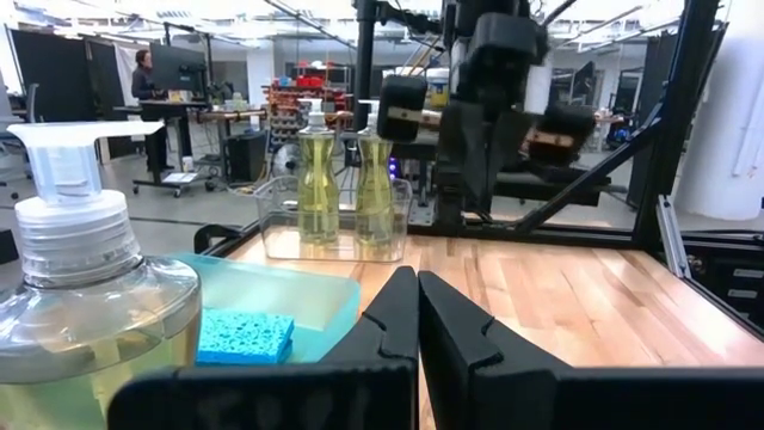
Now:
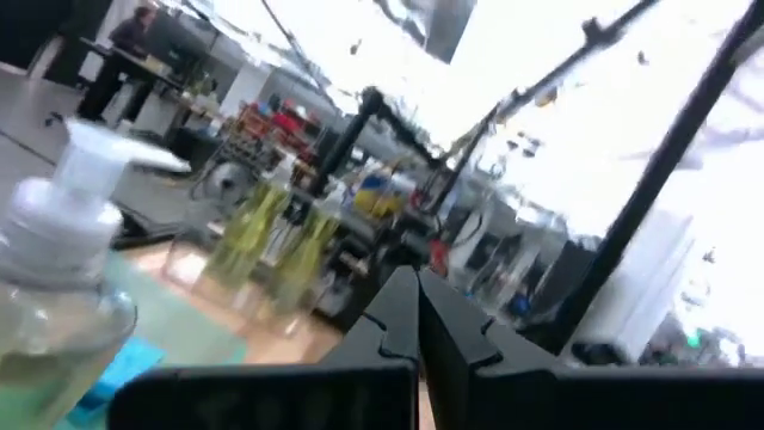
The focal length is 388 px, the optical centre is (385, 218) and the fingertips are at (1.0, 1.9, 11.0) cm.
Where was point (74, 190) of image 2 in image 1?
[59, 188]
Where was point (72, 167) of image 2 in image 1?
[46, 170]
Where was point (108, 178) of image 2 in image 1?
[87, 166]
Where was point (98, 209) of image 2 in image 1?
[97, 197]
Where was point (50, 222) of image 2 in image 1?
[61, 224]
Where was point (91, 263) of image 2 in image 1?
[124, 247]
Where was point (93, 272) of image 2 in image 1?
[131, 255]
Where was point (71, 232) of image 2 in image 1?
[84, 225]
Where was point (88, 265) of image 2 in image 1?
[123, 250]
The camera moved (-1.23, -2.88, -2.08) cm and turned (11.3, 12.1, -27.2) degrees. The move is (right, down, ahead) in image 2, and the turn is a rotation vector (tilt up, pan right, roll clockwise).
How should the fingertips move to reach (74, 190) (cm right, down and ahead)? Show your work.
In image 1: (59, 188)
Lens distortion: small
Without the rotation = (59, 188) rotated by (-11.3, -12.1, 27.2) degrees = (-47, 69)
Disparity in x = -47 - 74 = -121 px
Pixels from centre = -47 - 385 = -432 px
Depth = (focal length * move right - pixels from centre * move ahead) / disparity = (388 * (-1.23) - (-432) * (-2.08)) / (-121) = (-477.24 - 898.56) / (-121) = -1375.8 / (-121) = 11.4 cm
Right of the camera ≈ -9.3 cm
Down from the camera ≈ -0.8 cm
Offset = (right, down, depth) - fingertips = (-9.3, -0.8, 11.4) - (1.0, 1.9, 11.0) = (-10.3, -2.7, 0.4) cm
Would the fingertips close on that exact spot? no
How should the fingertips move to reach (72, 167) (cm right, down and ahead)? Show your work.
In image 1: (46, 170)
Lens distortion: small
Without the rotation = (46, 170) rotated by (-11.3, -12.1, 27.2) degrees = (-48, 45)
Disparity in y = 45 - 167 = -122 px
Pixels from centre = 45 - 218 = -173 px
Depth = (focal length * move down - pixels from centre * move ahead) / disparity = (388 * (-2.88) - (-173) * (-2.08)) / (-122) = (-1117.44 - 359.84) / (-122) = -1477.28 / (-122) = 12.1 cm
Right of the camera = (x - centre x) * depth / focal length = (72 - 385) * 12.1 / 388 = -9.8 cm
Down from the camera = (y - centre y) * depth / focal length = (167 - 218) * 12.1 / 388 = -1.6 cm
Offset = (right, down, depth) - fingertips = (-9.8, -1.6, 12.1) - (1.0, 1.9, 11.0) = (-10.8, -3.5, 1.1) cm
Would the fingertips close on that exact spot? no
